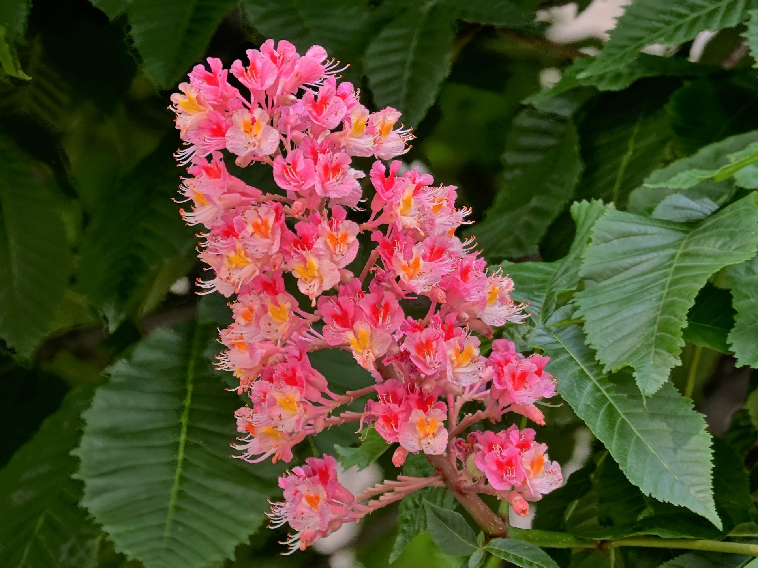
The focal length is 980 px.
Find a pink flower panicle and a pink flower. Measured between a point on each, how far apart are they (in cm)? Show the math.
Pink flower panicle: at (346, 301), depth: about 29.0 cm
Pink flower: at (312, 502), depth: about 30.8 cm
Offset in the image plane: about 6.5 cm
Depth offset = 30.8 - 29.0 = 1.8 cm
Distance = sqrt(offset in the image plane^2 + depth offset^2) = sqrt(6.5^2 + 1.8^2) = 6.7 cm
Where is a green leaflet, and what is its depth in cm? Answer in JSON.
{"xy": [635, 421], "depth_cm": 32.8}
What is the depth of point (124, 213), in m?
0.472
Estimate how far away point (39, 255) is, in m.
0.471
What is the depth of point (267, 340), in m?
0.300
